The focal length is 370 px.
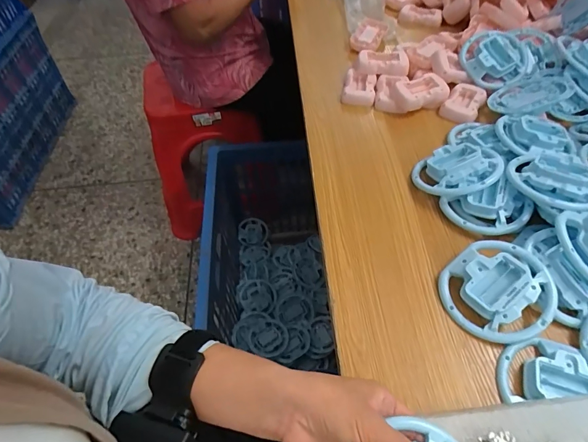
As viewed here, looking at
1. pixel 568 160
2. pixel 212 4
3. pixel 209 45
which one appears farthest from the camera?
pixel 209 45

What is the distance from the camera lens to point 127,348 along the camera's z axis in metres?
0.28

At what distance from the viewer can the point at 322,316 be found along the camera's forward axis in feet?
3.35

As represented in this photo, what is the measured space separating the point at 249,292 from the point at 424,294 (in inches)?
27.26

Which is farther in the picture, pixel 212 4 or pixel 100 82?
pixel 100 82

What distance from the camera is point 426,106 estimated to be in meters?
0.57

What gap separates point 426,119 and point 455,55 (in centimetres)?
13.3

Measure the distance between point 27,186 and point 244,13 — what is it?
109.5 cm

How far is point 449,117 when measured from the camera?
563mm

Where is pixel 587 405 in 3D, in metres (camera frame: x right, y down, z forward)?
(0.234, 0.147, 0.295)

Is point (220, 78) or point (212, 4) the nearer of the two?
point (212, 4)

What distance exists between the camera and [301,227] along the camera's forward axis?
49.04 inches

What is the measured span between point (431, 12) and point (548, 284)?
0.61 metres

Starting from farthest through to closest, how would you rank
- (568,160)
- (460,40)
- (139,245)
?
(139,245) > (460,40) > (568,160)

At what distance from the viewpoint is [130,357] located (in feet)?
0.93

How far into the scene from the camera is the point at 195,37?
2.625 ft

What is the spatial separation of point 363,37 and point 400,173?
0.33 metres

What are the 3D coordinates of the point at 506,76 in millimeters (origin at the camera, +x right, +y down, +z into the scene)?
(337, -229, 586)

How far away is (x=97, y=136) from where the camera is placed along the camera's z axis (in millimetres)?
1644

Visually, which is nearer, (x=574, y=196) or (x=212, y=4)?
(x=574, y=196)

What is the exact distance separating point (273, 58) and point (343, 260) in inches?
28.63

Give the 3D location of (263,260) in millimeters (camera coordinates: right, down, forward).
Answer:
(-94, 123, 1144)

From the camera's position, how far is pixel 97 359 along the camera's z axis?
28.4cm
